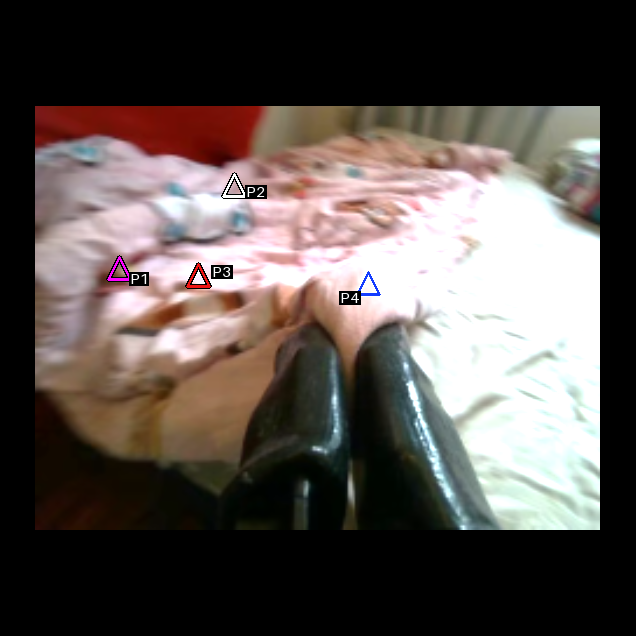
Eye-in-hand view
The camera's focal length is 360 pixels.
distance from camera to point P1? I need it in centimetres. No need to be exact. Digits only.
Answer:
50
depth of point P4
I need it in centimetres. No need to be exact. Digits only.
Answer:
9
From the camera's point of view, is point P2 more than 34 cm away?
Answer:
yes
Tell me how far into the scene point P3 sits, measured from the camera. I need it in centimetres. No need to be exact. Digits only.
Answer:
54
